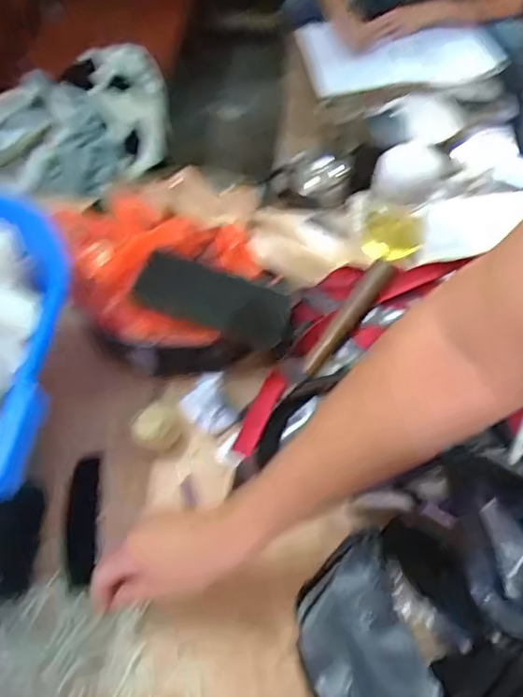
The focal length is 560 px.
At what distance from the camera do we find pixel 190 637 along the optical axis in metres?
0.494

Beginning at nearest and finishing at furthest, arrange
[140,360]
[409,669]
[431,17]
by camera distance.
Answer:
[409,669]
[140,360]
[431,17]

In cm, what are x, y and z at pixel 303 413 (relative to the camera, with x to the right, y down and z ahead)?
(4.2, 6.5, 55.6)

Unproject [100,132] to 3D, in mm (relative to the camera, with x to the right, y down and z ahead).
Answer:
(-361, -485, 1251)

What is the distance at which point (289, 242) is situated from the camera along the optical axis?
0.646 m

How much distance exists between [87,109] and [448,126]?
2.738ft

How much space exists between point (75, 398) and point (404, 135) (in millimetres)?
759

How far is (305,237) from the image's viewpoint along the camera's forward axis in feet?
2.201

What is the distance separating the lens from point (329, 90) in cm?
135.4

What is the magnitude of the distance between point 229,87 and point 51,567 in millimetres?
1740

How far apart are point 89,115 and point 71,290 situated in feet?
3.110

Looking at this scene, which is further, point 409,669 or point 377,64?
point 377,64

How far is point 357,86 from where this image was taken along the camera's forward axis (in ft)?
4.482

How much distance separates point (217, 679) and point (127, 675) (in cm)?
7.7

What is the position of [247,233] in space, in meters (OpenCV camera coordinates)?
(-0.016, -0.129, 0.627)

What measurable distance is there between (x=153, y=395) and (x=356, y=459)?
0.317 m

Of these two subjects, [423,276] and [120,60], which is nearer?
[423,276]

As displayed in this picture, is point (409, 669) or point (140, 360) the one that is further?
point (140, 360)

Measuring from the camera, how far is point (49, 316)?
549 millimetres

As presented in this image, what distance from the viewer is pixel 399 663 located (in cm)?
43.6

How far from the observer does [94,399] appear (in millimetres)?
622

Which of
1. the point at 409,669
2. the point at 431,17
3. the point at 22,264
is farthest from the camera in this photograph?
the point at 431,17

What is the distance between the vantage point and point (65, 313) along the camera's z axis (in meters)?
0.569
